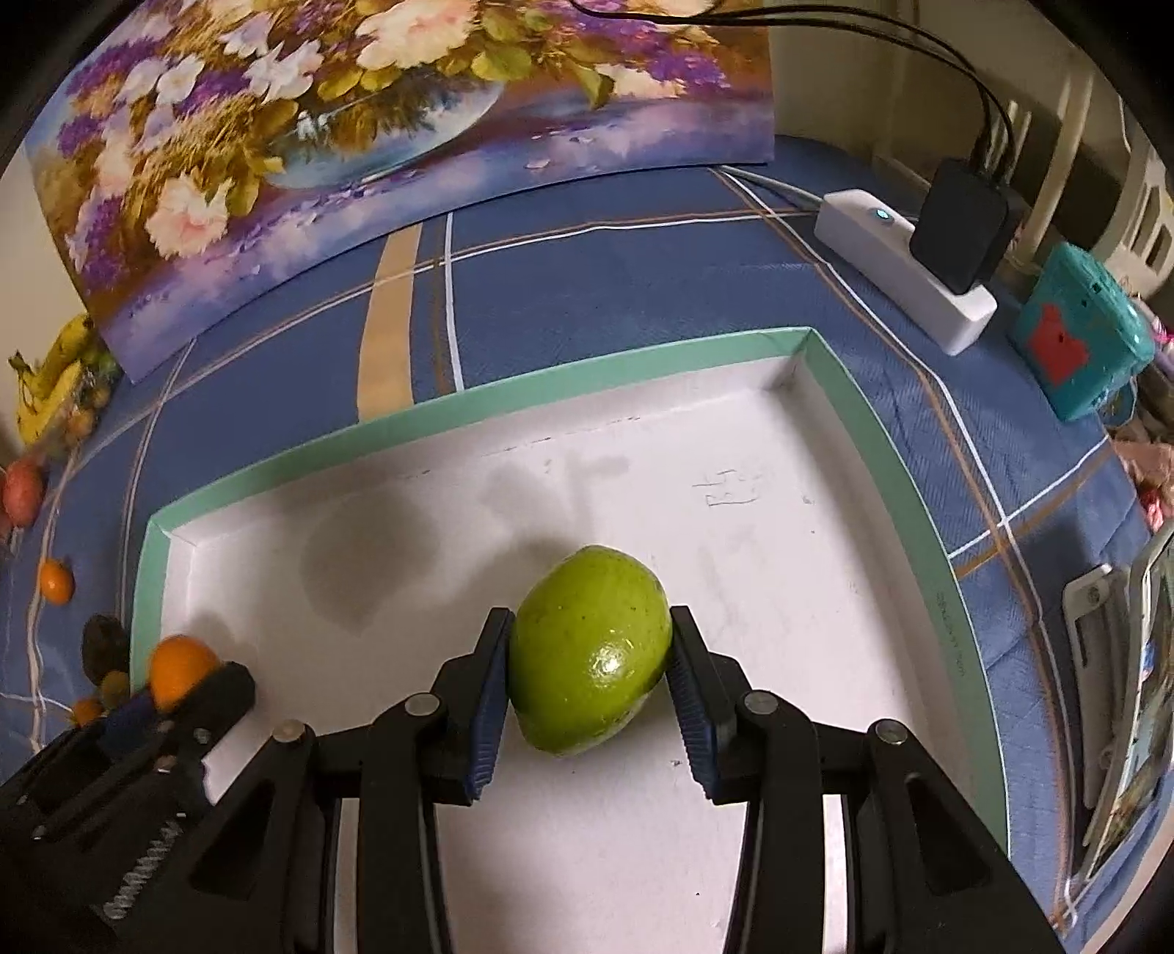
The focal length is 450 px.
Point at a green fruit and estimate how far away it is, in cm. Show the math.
Pixel: (593, 630)
Edge pixels: (518, 608), (647, 694)
Size in the image = √((647 − 518)² + (694 − 608)²) = 155 px
Real size ≈ 3.5 cm
Depth = focal length × real size / size in the image = 450 × 3.5 / 155 = 10.2 cm
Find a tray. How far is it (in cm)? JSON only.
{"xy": [352, 561], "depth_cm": 14.5}
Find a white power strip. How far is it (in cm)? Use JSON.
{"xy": [858, 227], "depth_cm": 17.9}
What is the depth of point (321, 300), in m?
0.22
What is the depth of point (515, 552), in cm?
14.1
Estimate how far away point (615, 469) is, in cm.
15.1
